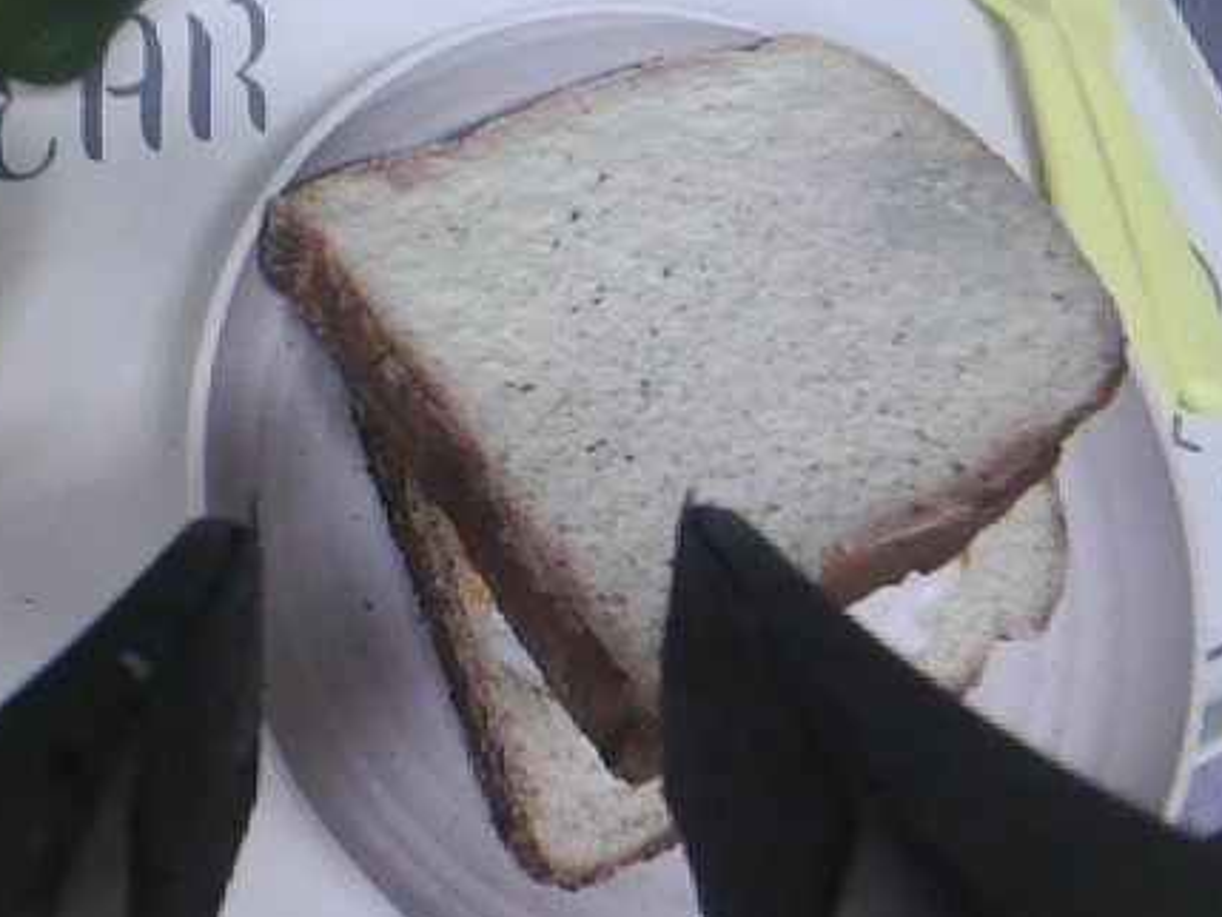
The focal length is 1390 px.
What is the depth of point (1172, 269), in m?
0.339
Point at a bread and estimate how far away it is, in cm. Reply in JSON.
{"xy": [733, 277], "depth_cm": 24.2}
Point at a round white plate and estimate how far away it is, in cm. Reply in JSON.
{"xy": [1100, 690], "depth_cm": 27.8}
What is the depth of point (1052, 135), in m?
0.339
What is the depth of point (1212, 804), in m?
0.295
